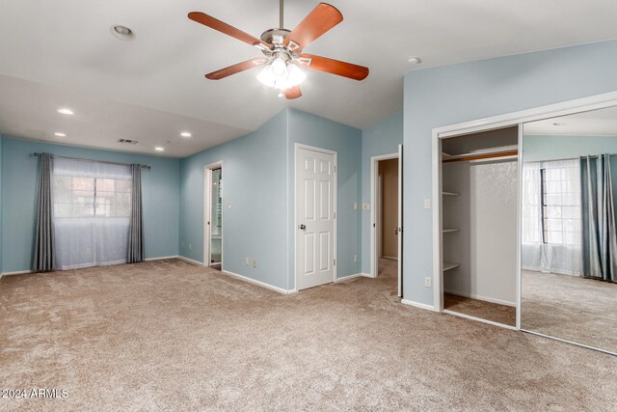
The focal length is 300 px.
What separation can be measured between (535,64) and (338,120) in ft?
8.51

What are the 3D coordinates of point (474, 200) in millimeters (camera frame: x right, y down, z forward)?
(2101, -73, 3736)

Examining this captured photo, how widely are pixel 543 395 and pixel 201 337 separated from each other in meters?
2.59

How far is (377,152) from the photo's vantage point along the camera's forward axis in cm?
503

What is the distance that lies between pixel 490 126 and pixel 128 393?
3.72 m

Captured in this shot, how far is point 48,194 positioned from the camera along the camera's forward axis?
5.45 m

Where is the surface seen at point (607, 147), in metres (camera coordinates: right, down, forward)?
(2.50, -0.49, 2.47)

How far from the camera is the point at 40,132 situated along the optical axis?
480 centimetres

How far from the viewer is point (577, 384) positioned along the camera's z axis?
6.47ft

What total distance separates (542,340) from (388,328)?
4.35 feet

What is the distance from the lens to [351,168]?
5.07 meters

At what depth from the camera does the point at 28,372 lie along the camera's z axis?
210 centimetres

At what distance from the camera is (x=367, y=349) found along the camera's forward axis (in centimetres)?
244

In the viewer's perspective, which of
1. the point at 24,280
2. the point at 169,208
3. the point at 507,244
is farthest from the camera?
the point at 169,208

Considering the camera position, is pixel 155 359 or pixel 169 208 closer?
pixel 155 359

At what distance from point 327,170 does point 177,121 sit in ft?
7.69

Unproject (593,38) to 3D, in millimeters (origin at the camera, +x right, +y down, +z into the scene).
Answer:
(2320, -1366, 2408)

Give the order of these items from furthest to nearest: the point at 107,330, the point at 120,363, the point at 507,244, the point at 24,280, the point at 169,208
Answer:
the point at 169,208 > the point at 24,280 > the point at 507,244 > the point at 107,330 > the point at 120,363

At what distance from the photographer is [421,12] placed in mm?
2365

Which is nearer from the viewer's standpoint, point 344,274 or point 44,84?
point 44,84

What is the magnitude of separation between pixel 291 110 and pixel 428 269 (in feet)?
9.07

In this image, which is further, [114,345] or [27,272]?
[27,272]

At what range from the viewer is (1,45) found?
252 cm
